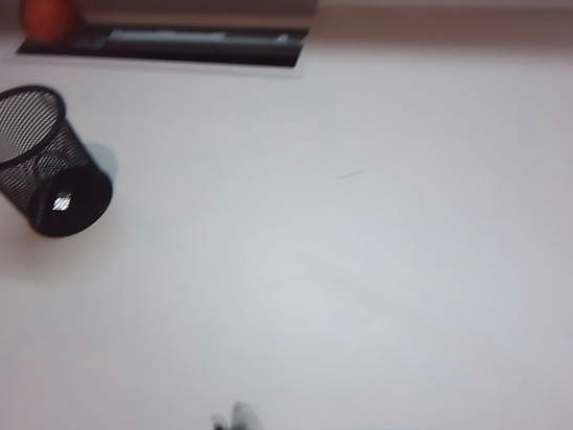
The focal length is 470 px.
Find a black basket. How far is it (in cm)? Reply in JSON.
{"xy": [16, 138], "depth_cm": 41.6}
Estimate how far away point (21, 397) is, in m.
0.36
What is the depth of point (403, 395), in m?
0.32
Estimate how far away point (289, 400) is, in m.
0.33
